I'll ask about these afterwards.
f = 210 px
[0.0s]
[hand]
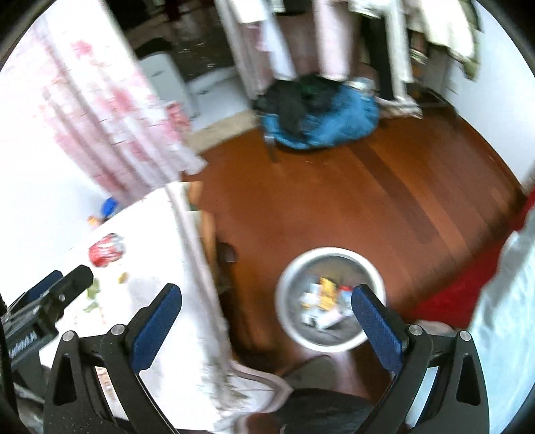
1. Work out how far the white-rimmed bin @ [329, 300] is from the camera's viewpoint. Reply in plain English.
Relative to the camera, the white-rimmed bin @ [329, 300] sits at a depth of 59.7 centimetres.
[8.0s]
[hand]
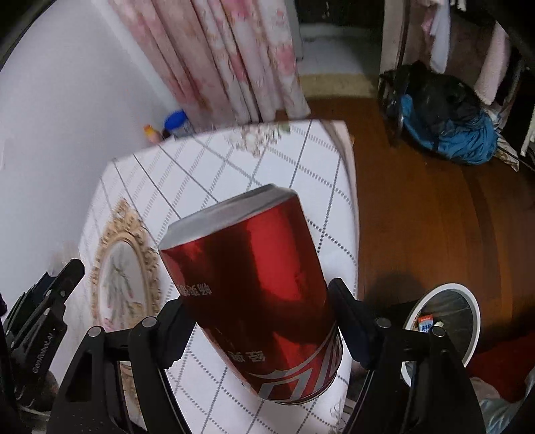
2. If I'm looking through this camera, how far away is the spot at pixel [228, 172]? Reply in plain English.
Measured from the camera, the spot at pixel [228, 172] is 29.6 centimetres away.
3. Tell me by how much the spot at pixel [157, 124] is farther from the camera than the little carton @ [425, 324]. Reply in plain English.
Behind the little carton @ [425, 324], at a greater camera distance, sits the spot at pixel [157, 124], by 52.0 centimetres.
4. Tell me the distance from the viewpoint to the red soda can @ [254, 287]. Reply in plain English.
The image puts the red soda can @ [254, 287] at a depth of 8.0 centimetres.
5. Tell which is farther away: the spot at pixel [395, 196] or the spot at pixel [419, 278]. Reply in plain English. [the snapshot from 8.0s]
Looking at the spot at pixel [395, 196] and the spot at pixel [419, 278], the one further back is the spot at pixel [395, 196].
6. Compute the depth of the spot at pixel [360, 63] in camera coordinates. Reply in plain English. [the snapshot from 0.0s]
Measured from the camera, the spot at pixel [360, 63] is 89.3 centimetres away.
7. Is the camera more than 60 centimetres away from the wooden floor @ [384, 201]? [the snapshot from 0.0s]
Yes
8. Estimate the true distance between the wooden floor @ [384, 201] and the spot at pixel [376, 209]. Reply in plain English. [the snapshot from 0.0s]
In the real scene, the wooden floor @ [384, 201] and the spot at pixel [376, 209] are separated by 6.4 centimetres, point to point.
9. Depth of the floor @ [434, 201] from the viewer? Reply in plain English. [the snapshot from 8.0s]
Relative to the camera, the floor @ [434, 201] sits at a depth of 60.5 centimetres.
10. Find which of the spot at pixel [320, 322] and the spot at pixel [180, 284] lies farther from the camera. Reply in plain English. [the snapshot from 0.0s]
Out of the spot at pixel [320, 322] and the spot at pixel [180, 284], the one further from the camera is the spot at pixel [320, 322].
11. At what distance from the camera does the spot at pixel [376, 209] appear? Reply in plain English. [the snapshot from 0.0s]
The camera sees the spot at pixel [376, 209] at a depth of 77.1 centimetres.
